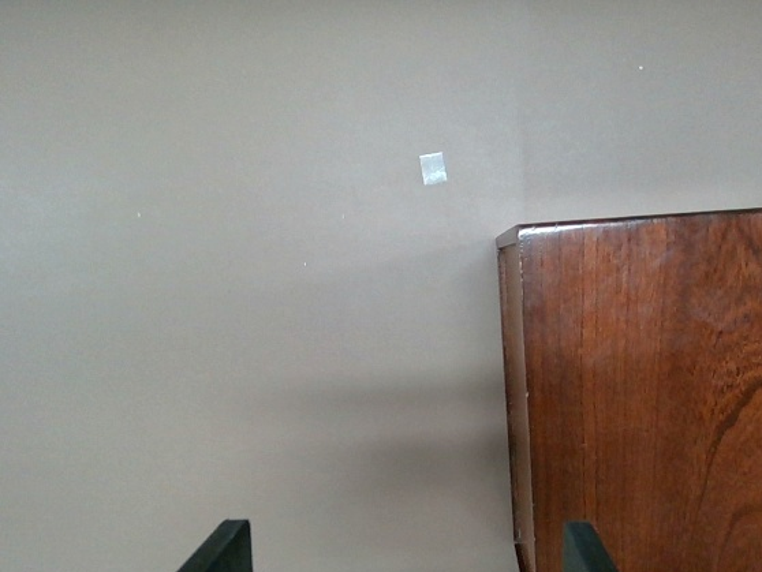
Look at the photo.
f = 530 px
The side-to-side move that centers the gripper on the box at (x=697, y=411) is 18.3 centimeters to the right.
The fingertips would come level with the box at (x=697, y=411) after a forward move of 19.2 centimeters.
